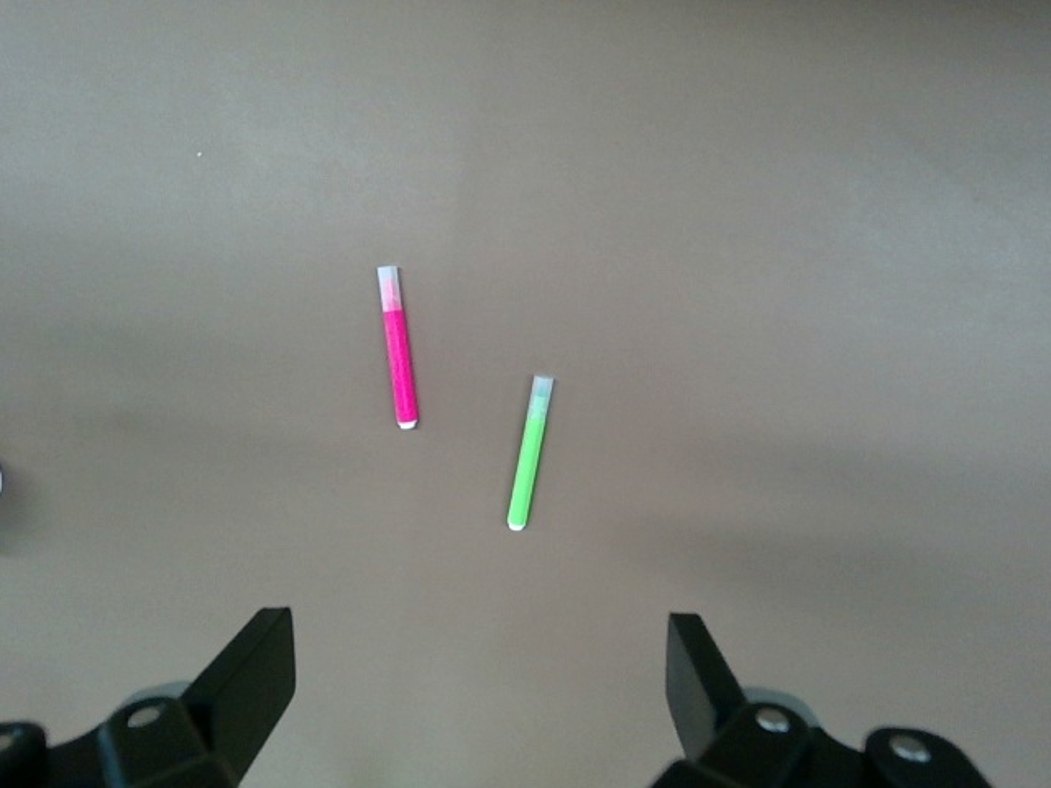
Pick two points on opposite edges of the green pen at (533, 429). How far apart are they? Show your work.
Physical size: about 13.3 cm
Opposite edges: (515, 529), (544, 376)
Size in the image = sqrt((544 - 515)^2 + (529 - 376)^2) = 156 px
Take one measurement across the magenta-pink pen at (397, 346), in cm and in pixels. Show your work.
Physical size: about 13.3 cm
Opposite edges: (387, 266), (408, 429)
Size in the image = sqrt((408 - 387)^2 + (429 - 266)^2) = 164 px
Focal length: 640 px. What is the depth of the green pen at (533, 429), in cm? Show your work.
Depth = focal length * physical size / size in the image = 640 * 13.3 / 156 = 54.6 cm
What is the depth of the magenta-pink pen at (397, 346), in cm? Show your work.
Depth = focal length * physical size / size in the image = 640 * 13.3 / 164 = 51.9 cm
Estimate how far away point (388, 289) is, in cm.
50.8
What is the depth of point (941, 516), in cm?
51.7
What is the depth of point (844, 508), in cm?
52.1
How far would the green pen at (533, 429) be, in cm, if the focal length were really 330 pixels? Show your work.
Depth = focal length * physical size / size in the image = 330 * 13.3 / 156 = 28.1 cm
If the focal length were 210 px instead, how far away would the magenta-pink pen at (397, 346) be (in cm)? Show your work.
Depth = focal length * physical size / size in the image = 210 * 13.3 / 164 = 17.0 cm
